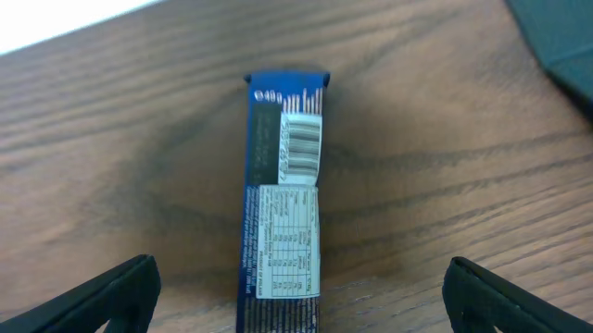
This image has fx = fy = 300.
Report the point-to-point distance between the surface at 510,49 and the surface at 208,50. approximately 6.0 inches
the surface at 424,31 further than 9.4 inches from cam no
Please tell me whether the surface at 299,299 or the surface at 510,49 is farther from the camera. the surface at 510,49
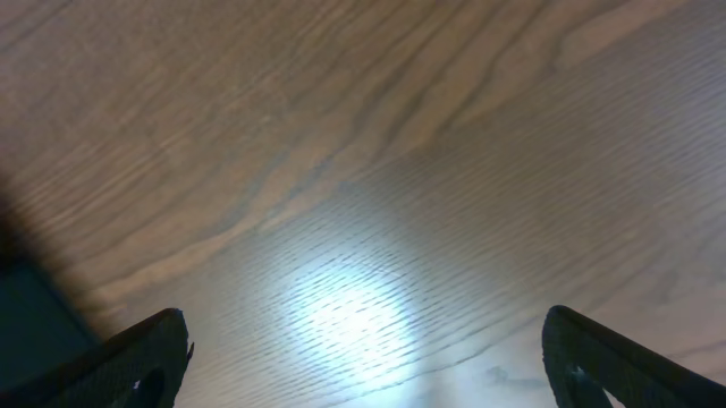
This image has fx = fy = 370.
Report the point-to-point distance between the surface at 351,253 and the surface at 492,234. approximately 3.9 inches
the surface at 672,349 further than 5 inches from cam yes
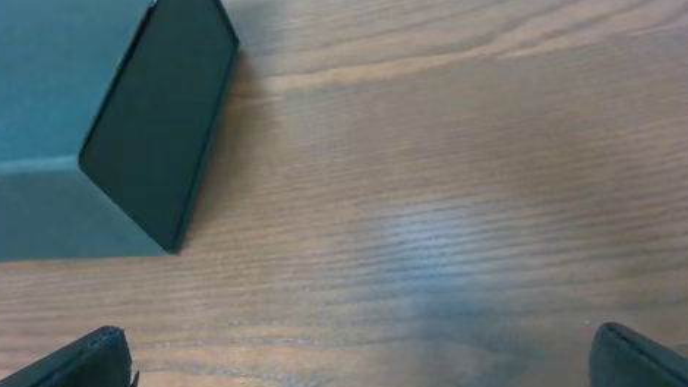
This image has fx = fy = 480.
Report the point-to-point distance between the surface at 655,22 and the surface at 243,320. approximately 11.6 inches
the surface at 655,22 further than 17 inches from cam no
